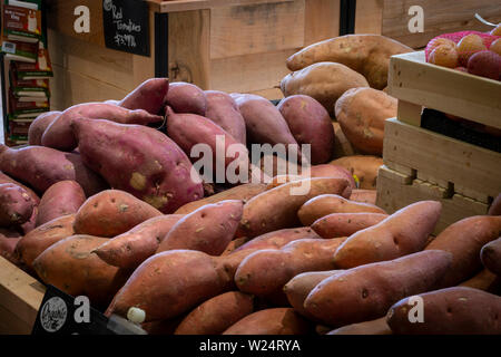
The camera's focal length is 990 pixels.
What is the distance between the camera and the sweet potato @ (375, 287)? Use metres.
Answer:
About 1.20 meters.
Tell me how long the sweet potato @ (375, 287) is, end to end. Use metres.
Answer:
I'd put the sweet potato @ (375, 287) at 0.18 meters.
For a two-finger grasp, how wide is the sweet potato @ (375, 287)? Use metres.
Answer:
I'd say 0.06 meters.
